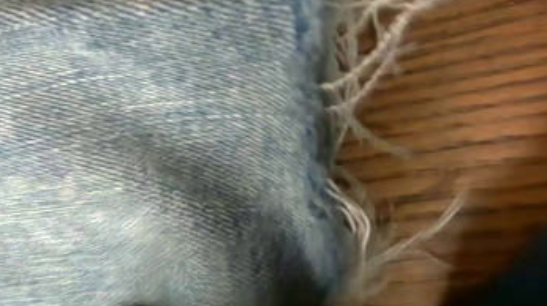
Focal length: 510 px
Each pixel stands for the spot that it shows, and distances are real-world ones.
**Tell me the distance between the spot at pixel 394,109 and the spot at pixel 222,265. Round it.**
Around 4 cm, point to point.

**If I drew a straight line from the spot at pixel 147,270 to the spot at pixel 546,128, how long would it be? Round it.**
The distance is about 7 cm.

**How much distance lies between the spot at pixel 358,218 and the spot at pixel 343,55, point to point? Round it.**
I get 3 cm.

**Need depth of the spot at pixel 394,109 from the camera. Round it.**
8 cm.

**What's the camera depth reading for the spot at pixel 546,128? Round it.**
About 8 cm.

